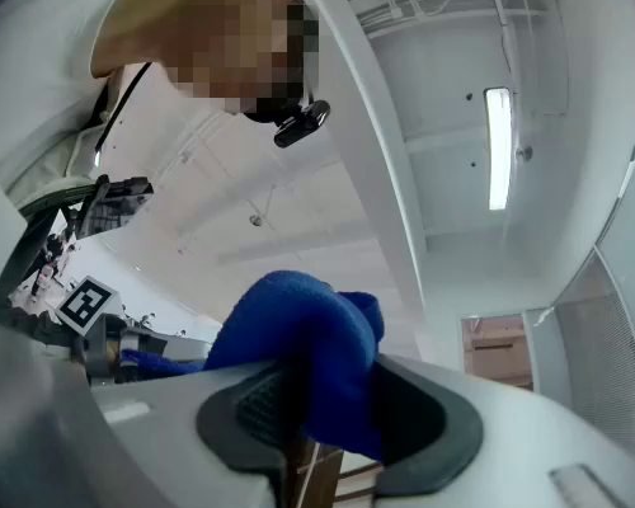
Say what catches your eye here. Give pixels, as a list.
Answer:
- cloth [305, 343]

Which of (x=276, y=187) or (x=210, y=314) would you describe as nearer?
(x=276, y=187)

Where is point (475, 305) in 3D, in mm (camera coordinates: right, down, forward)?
(2306, 761, 2212)

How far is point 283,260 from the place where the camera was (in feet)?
14.945

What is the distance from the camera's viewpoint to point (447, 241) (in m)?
3.041

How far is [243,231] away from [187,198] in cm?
148.4

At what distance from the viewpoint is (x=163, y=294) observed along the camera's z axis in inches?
213.35

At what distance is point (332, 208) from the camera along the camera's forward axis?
315.6 cm

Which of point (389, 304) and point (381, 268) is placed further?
point (389, 304)

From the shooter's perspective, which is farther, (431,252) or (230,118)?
(431,252)

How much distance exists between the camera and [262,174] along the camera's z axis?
2.952 metres

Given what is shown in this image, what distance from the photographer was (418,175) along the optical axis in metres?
2.404

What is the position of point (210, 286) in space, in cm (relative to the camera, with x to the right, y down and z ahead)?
(-356.4, 104.9, 597.6)

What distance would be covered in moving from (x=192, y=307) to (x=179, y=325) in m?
0.820

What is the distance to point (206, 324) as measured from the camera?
20.903ft

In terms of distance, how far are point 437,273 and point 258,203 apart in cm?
344.0

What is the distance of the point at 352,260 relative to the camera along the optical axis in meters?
3.916

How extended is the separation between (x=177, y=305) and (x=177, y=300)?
0.573 feet
